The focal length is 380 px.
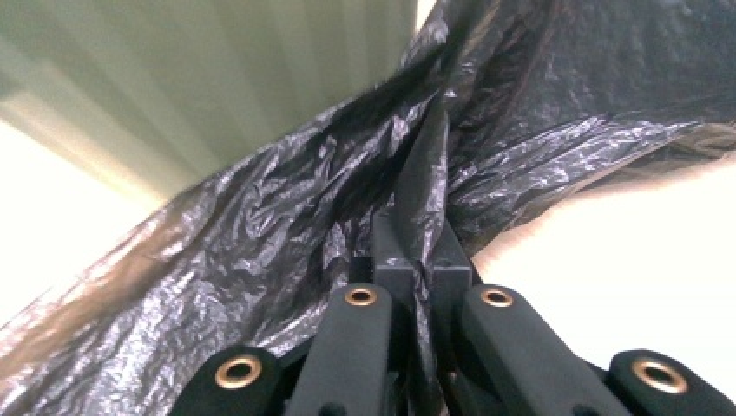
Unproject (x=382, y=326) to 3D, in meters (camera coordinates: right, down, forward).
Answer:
(0.003, 0.020, 0.064)

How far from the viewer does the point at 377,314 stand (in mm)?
68

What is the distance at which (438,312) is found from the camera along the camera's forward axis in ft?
0.25

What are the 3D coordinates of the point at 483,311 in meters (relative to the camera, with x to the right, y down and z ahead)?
(0.021, 0.018, 0.067)

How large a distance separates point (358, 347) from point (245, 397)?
1.8 centimetres

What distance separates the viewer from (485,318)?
0.07 m

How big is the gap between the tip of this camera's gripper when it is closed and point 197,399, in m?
0.07

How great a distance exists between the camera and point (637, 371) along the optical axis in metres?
0.06

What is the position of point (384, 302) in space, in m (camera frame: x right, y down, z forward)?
(0.003, 0.018, 0.071)

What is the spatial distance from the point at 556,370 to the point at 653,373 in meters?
0.02

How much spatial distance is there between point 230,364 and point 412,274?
3.8cm

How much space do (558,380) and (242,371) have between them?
0.152 feet

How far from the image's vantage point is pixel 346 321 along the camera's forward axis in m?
0.07

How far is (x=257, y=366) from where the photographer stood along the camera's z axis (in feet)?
0.19

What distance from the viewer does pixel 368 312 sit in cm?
6.8

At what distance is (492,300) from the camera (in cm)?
7.2

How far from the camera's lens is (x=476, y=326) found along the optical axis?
6.5 centimetres
